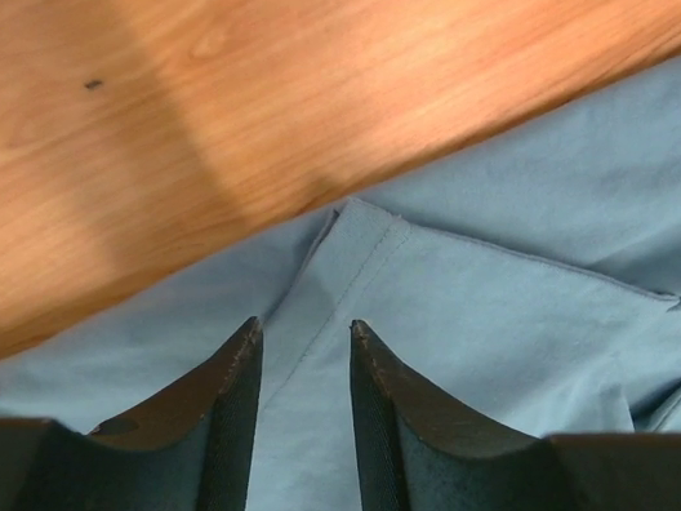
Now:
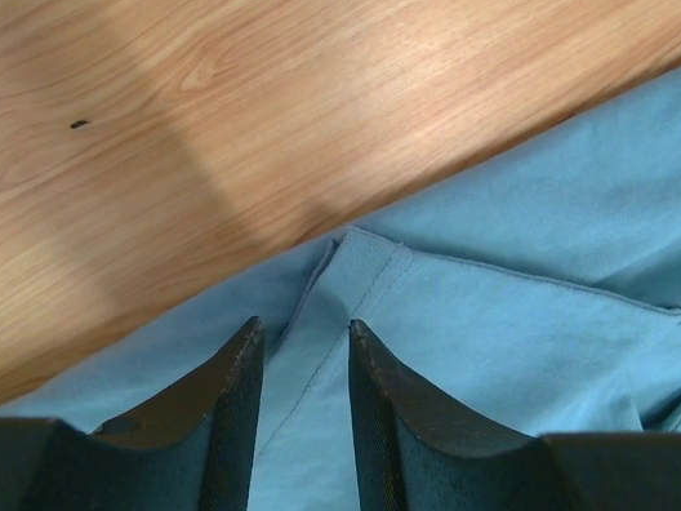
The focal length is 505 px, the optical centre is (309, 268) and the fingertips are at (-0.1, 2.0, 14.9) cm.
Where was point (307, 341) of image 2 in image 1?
[305, 309]
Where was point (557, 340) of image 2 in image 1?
[549, 320]
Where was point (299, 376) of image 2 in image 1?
[296, 344]
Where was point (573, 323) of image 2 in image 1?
[565, 304]
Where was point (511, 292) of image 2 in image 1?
[505, 270]
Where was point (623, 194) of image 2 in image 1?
[617, 178]
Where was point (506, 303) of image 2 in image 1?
[500, 281]
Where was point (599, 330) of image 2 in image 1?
[590, 313]
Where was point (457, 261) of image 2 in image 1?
[453, 237]
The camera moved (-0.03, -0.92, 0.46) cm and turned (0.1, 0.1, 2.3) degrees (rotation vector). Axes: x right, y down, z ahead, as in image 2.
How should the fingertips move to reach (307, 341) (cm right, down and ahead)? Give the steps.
Match in image 1: (305, 309)
Lens distortion: small
Corrected for the turn = (305, 309) rotated by (-0.1, -0.1, -2.3) degrees = (306, 310)
Disparity in y = 310 - 341 = -31 px
Pixels from centre = 310 - 268 = 42 px
Depth = (focal length * move down - pixels from centre * move ahead) / disparity = (505 * (-0.92) - 42 * 0.46) / (-31) = (-464.6 - 19.32) / (-31) = -483.92 / (-31) = 15.6 cm
Right of the camera = (x - centre x) * depth / focal length = (307 - 309) * 15.6 / 505 = -0.1 cm
Down from the camera = (y - centre y) * depth / focal length = (341 - 268) * 15.6 / 505 = 2.3 cm
From the fingertips = (right, down, depth) - fingertips = (-0.1, 2.3, 15.6) - (-0.1, 2.0, 14.9) = (0.0, 0.3, 0.7) cm
Would closing now pinch that exact spot? yes
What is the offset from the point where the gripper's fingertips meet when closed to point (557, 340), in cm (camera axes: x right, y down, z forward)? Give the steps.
Match in image 1: (549, 320)
Lens distortion: small
Corrected for the turn = (549, 320) rotated by (-0.1, -0.1, -2.3) degrees = (550, 311)
Disparity in y = 311 - 340 = -29 px
Pixels from centre = 311 - 268 = 43 px
Depth = (focal length * move down - pixels from centre * move ahead) / disparity = (505 * (-0.92) - 43 * 0.46) / (-29) = (-464.6 - 19.78) / (-29) = -484.38 / (-29) = 16.7 cm
Right of the camera = (x - centre x) * depth / focal length = (557 - 309) * 16.7 / 505 = 8.2 cm
Down from the camera = (y - centre y) * depth / focal length = (340 - 268) * 16.7 / 505 = 2.4 cm
From the fingertips = (right, down, depth) - fingertips = (8.2, 2.4, 16.7) - (-0.1, 2.0, 14.9) = (8.3, 0.4, 1.8) cm
Would closing now pinch that exact spot? no
